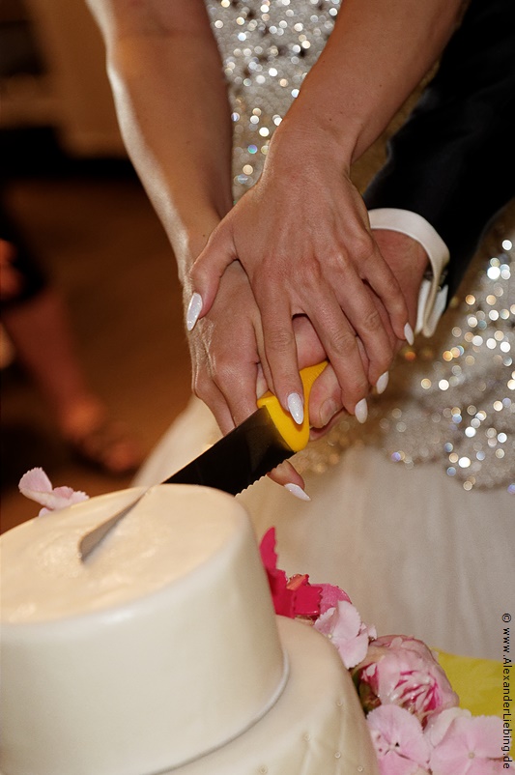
Straight-line distance, the yellow handled knife @ (252, 444) to the white shirt cuff @ (435, 256) (m)? Digits only.
0.258
Depth check: which is nearer the camera, the white shirt cuff @ (435, 256) or the yellow handled knife @ (252, 444)?
yellow handled knife
How far is the pink carnation @ (403, 677) from me, looking through this camera (m)? Digits only.
0.779
